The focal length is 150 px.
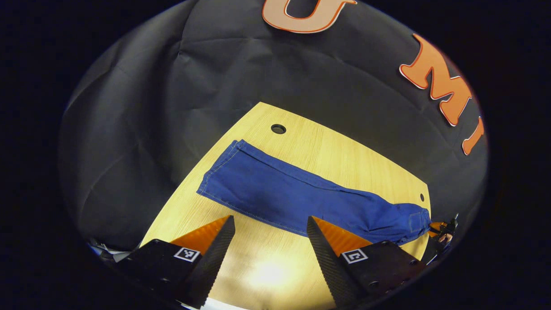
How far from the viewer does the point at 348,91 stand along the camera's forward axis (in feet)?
1.28

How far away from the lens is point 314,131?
0.54m

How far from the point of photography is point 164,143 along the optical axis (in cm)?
54.3

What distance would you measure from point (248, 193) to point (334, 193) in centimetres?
23.2

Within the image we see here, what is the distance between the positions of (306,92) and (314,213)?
446 mm

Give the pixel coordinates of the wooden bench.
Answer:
(344, 153)

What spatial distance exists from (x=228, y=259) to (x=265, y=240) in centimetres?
9.6

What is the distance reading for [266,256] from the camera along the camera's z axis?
0.23 m

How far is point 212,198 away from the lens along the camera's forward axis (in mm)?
293

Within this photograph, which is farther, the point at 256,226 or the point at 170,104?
the point at 170,104

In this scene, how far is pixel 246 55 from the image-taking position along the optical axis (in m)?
0.40

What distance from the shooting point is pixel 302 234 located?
0.28 meters

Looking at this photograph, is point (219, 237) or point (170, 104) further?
point (170, 104)

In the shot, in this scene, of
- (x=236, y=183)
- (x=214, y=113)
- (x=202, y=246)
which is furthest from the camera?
(x=214, y=113)

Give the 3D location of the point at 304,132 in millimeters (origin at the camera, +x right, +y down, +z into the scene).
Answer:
(110, -97, 524)

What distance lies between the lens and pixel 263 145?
43.7 cm

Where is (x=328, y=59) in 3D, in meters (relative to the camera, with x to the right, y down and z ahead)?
(0.159, -0.323, 0.319)

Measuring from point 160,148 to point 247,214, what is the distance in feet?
1.86
